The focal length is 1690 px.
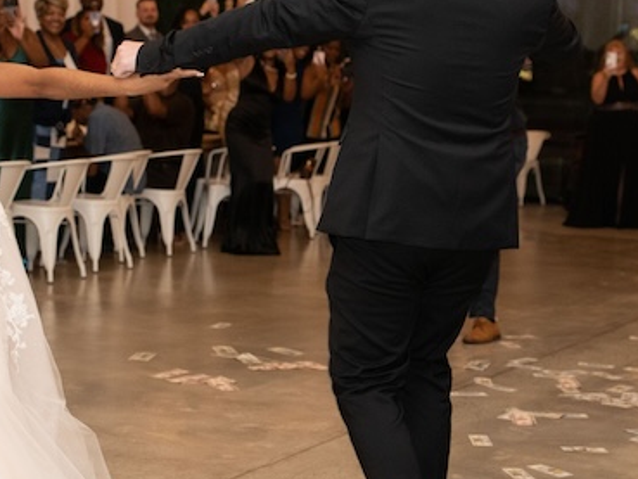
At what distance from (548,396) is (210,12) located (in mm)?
7014

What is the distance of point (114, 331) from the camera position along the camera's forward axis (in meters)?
8.11

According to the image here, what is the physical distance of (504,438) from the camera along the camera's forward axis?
623 centimetres

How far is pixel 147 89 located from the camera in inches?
158

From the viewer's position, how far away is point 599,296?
1018cm

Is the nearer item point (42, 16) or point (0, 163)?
point (0, 163)

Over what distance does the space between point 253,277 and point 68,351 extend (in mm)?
2957

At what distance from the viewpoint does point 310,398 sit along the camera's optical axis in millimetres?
6744

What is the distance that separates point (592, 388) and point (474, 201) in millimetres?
3564

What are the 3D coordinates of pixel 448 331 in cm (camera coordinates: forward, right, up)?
(414, 32, -22)

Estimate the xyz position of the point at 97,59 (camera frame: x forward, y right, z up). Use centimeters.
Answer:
(1181, -156, 127)

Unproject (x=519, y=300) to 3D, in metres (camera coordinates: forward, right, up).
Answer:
(9.87, 1.16, -0.35)

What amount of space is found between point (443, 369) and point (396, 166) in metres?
0.65

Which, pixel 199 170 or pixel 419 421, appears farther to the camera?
pixel 199 170

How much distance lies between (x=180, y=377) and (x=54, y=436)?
8.71 feet

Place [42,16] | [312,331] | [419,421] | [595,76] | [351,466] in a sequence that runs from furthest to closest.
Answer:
1. [595,76]
2. [42,16]
3. [312,331]
4. [351,466]
5. [419,421]

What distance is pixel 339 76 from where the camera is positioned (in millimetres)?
13072

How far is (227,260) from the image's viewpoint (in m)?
11.2

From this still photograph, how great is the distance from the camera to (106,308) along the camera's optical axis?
880 centimetres

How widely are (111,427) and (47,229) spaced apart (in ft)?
12.3

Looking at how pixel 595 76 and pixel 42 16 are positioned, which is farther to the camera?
pixel 595 76

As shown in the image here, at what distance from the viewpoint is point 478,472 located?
567cm

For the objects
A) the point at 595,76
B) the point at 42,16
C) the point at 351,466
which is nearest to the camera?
the point at 351,466
